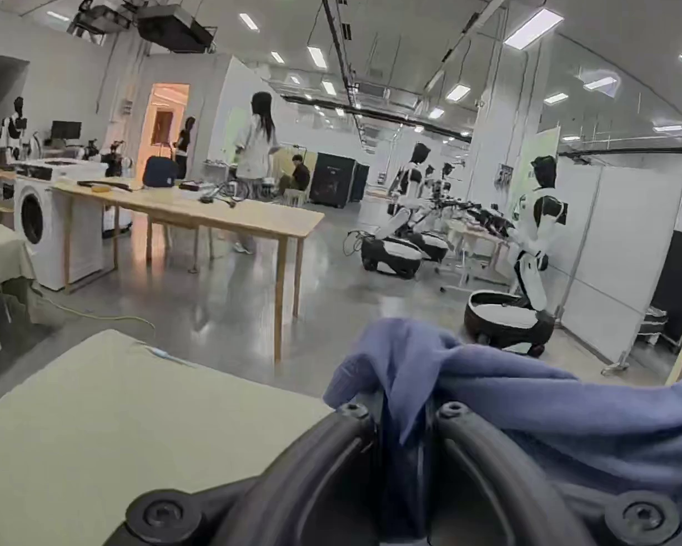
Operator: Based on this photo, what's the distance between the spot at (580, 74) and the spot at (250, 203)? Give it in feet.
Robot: The distance from the spot at (580, 74) to the spot at (250, 203) is 25.8ft.
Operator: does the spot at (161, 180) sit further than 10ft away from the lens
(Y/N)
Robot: N.
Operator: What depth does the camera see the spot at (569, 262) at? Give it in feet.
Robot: Relative to the camera, the spot at (569, 262) sits at a depth of 8.9ft.
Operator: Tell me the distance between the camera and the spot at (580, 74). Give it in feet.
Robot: Relative to the camera, the spot at (580, 74) sits at a depth of 15.9ft.
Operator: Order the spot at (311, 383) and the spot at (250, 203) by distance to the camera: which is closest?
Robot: Of the spot at (311, 383) and the spot at (250, 203), the one in front from the camera's view is the spot at (311, 383).
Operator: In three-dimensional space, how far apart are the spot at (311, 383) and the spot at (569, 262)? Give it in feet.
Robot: The estimated distance from the spot at (569, 262) to the spot at (311, 383) is 9.3ft.
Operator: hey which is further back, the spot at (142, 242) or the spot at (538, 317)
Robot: When the spot at (142, 242) and the spot at (538, 317) are compared by camera distance, the farther is the spot at (142, 242).
